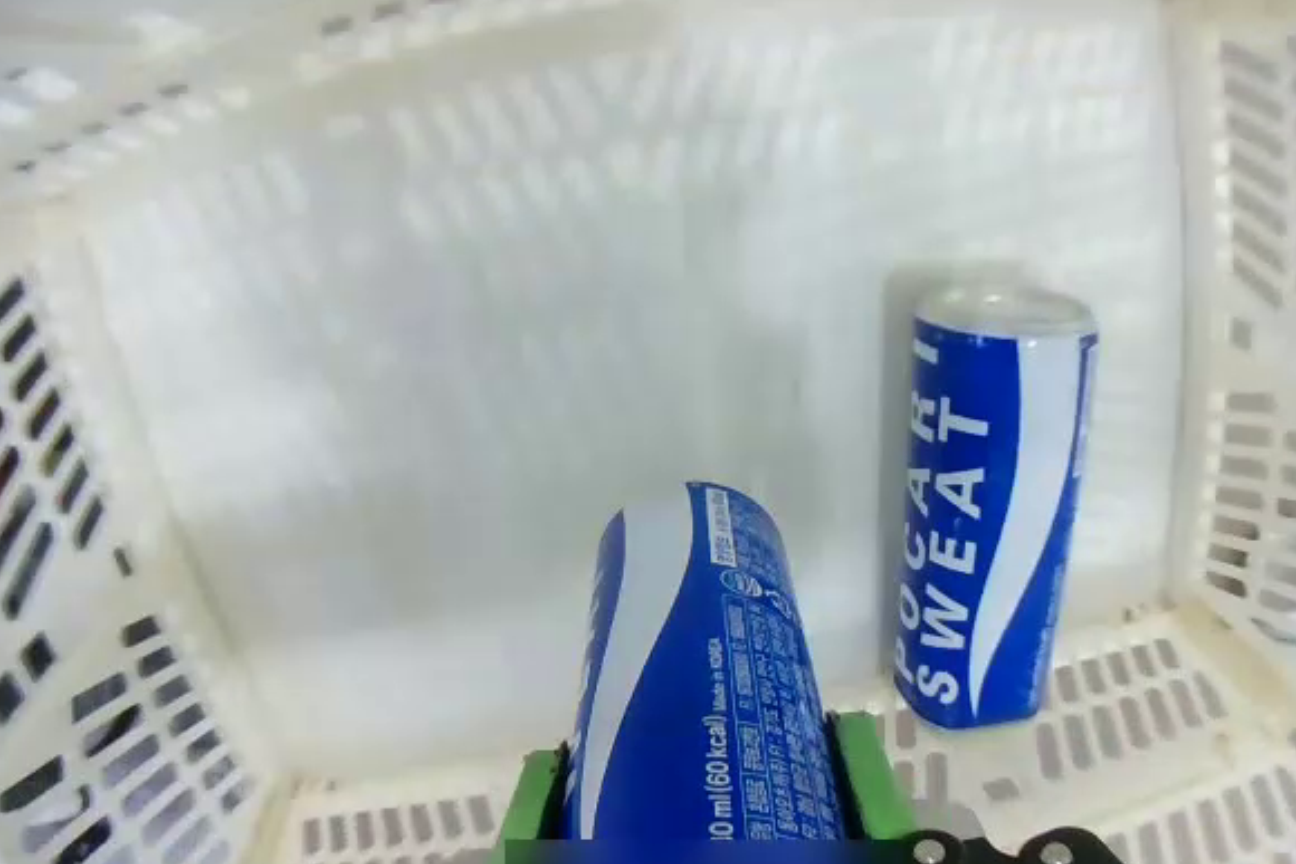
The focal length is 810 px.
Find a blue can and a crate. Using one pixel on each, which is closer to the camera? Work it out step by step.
Blue can: at (702, 744), depth ≈ 11.9 cm
Crate: at (369, 286), depth ≈ 21.0 cm
Comparison: 11.9 < 21.0
Closer to the camera: blue can
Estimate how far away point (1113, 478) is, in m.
0.27
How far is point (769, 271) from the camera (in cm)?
22.5
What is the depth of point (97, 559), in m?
0.20
